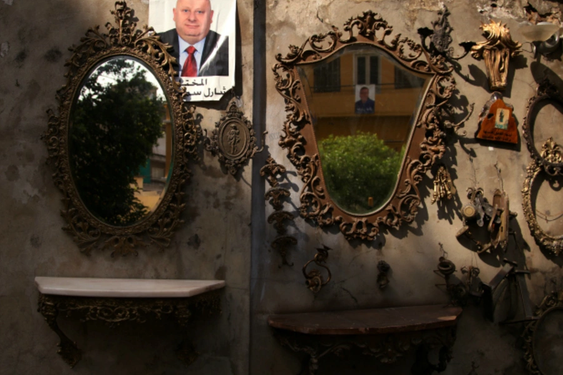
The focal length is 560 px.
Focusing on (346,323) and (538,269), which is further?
(538,269)

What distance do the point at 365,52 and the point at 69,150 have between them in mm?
2385

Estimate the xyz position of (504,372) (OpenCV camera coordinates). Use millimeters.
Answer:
(1745, 1446, 4408)

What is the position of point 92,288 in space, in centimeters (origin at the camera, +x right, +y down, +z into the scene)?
(-123, 65, 366)

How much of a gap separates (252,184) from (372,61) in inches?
54.0

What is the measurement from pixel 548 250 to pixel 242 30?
9.87 ft

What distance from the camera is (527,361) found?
173 inches

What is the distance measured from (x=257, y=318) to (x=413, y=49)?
2411 mm

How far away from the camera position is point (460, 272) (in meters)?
4.42

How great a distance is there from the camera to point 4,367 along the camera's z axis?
4082 millimetres

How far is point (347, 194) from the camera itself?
4.34 meters

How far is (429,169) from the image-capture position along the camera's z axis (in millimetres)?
4450

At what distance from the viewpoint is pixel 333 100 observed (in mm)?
4398

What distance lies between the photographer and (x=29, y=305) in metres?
4.14

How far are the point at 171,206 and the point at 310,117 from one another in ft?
4.13

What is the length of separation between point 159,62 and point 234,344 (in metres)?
2.17

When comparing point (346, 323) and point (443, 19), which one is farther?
point (443, 19)

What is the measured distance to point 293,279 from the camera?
423 centimetres

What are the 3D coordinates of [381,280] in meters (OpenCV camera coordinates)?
(0.76, 0.71, 4.29)

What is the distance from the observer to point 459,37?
15.1 feet
